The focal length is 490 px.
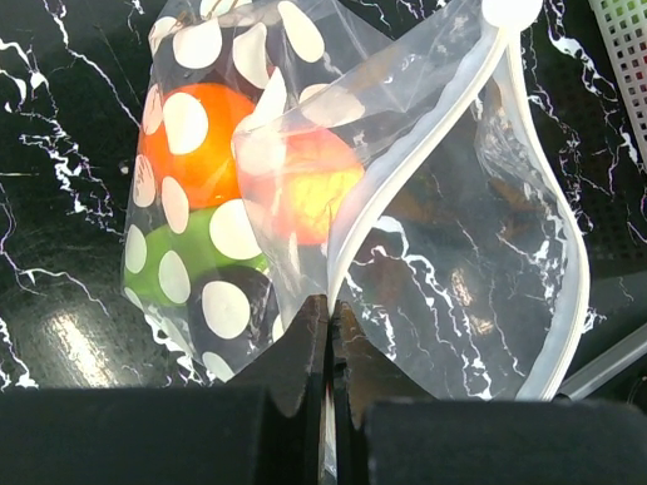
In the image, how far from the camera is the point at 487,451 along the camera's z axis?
3.2 centimetres

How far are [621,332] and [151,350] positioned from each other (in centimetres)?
40.2

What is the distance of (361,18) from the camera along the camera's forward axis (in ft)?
1.173

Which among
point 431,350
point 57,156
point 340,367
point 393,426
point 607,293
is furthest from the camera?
point 607,293

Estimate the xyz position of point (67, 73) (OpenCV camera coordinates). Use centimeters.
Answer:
(-16.2, -10.7, 31.2)

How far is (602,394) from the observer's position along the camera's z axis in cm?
42.6

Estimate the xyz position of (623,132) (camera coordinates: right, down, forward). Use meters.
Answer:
(0.267, -0.098, 0.423)

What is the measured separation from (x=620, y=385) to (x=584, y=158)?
0.207m

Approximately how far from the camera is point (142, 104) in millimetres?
324

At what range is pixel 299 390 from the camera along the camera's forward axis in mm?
77

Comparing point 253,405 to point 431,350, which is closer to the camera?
point 253,405

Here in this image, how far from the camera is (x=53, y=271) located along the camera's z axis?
1.033ft

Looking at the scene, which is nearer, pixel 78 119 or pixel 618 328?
pixel 78 119

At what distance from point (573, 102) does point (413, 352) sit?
0.828ft

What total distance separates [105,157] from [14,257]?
0.276 ft

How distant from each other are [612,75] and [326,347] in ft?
1.426

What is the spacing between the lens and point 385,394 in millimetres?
77

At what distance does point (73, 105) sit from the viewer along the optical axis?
314mm

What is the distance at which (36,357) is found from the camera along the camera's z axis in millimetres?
315

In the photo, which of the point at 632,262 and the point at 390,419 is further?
the point at 632,262

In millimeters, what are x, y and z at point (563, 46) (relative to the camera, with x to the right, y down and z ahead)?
(202, -164, 403)

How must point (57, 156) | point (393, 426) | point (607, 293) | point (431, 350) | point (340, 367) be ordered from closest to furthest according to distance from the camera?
point (393, 426) < point (340, 367) < point (57, 156) < point (431, 350) < point (607, 293)

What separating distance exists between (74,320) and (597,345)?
1.391ft
